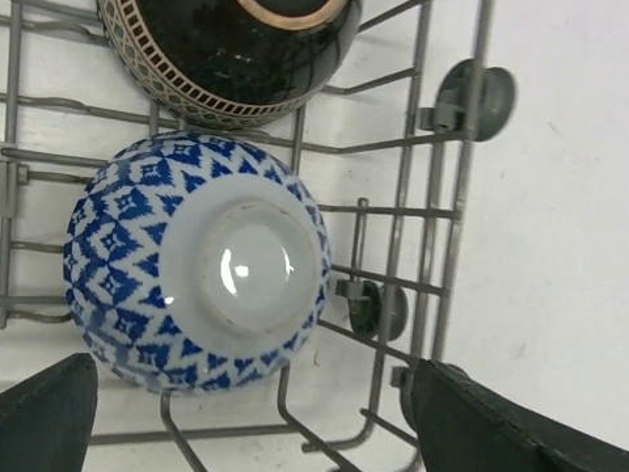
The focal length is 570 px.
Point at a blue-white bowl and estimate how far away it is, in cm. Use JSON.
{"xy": [197, 249], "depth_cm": 19.6}
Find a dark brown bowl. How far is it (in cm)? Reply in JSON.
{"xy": [232, 47], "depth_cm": 20.5}
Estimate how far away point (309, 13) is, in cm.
19.8
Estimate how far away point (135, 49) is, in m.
0.21
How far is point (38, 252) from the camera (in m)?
0.24
